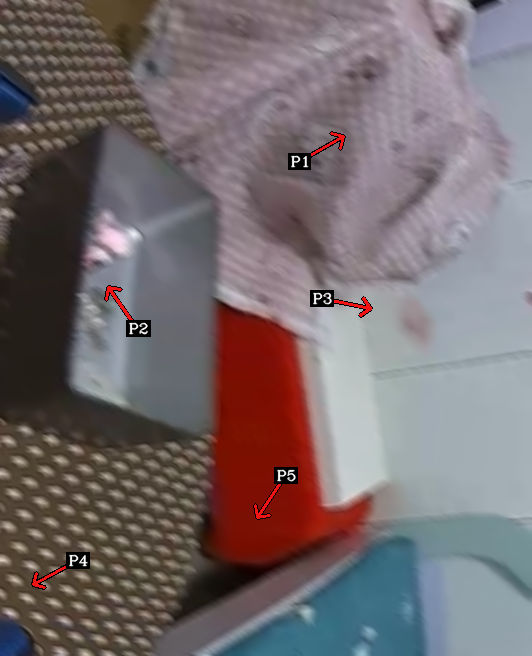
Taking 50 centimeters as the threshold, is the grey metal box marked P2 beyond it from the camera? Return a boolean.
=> false
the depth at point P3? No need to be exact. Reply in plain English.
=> Seen from the camera, point P3 lies at a depth of 159 centimeters.
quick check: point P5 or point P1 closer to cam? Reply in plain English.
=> From the camera's viewpoint, the closer of point P5 and point P1 is point P1.
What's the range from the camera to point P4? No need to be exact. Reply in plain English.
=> The scene depth at point P4 is 27 centimeters.
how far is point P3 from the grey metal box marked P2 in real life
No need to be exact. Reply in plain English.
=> The 3D distance between the grey metal box marked P2 and point P3 comes to 129 centimeters.
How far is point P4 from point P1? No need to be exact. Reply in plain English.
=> The distance from point P4 to point P1 is 85 centimeters.
